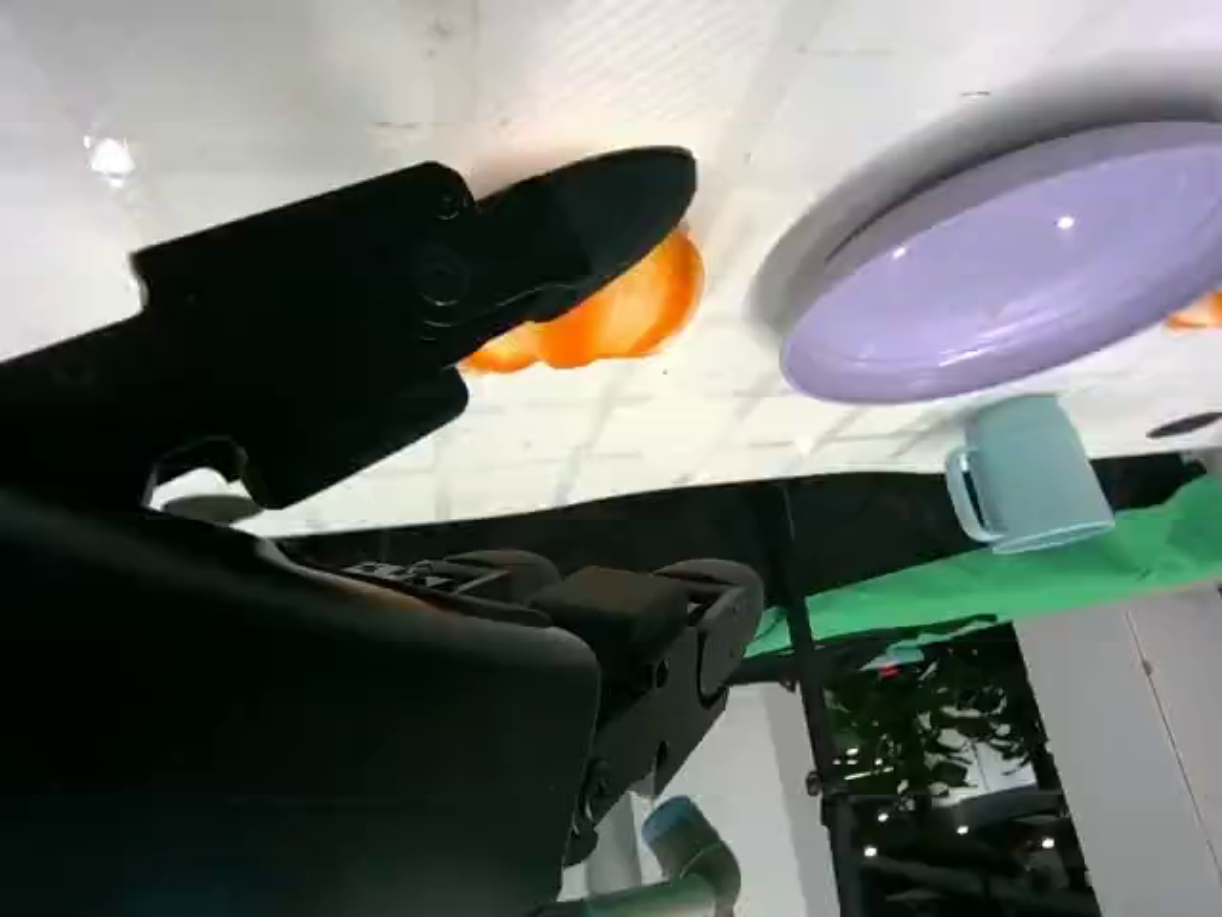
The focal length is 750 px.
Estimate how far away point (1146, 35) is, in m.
0.211
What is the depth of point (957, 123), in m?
0.236
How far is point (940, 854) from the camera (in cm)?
470.0
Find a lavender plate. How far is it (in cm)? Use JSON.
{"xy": [1012, 258], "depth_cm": 32.1}
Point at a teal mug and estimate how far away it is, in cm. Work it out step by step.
Position in the image: (1022, 480)
Opposite edges: (953, 502), (1084, 454)
Span in the image = sqrt((1084 - 953)^2 + (502 - 454)^2) = 140 px
Physical span ≈ 9.0 cm
Depth = focal length * physical span / span in the image = 750 * 9.0 / 140 = 48.2 cm
